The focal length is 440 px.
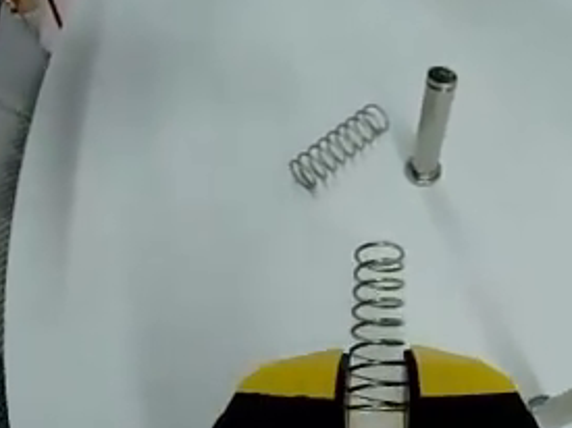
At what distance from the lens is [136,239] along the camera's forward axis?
0.189 meters

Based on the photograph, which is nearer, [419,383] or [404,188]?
[419,383]

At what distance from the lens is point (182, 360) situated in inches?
6.19

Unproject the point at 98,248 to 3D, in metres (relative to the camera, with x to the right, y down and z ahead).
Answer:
(-0.086, 0.017, 0.188)

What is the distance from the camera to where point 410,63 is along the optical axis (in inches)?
9.29

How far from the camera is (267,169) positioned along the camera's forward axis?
0.665 feet

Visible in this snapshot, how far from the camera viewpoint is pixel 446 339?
150 millimetres

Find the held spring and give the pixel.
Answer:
(379, 291)

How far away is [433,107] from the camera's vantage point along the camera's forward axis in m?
0.154

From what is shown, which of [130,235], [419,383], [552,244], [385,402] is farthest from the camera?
[130,235]

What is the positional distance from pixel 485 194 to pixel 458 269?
0.041m

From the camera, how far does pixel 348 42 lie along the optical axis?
0.251m

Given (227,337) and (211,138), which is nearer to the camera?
(227,337)

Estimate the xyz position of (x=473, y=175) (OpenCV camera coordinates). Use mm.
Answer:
(85, -17, 188)

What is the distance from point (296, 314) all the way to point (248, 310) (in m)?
0.018

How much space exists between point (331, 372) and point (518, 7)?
11.68 inches

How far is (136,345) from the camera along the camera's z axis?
0.162 m

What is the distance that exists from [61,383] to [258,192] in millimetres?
121
